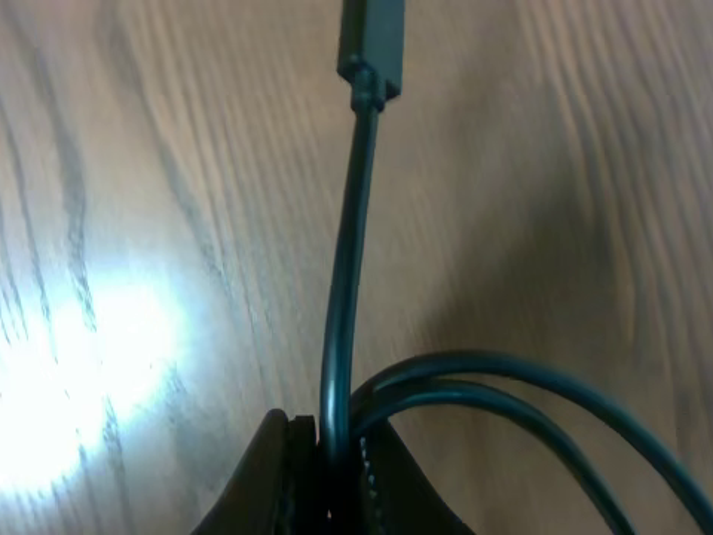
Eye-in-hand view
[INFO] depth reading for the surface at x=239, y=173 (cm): 23.1
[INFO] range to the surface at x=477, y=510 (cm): 23.6
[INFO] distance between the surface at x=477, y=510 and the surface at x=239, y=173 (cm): 20.0
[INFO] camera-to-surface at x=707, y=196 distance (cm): 26.1
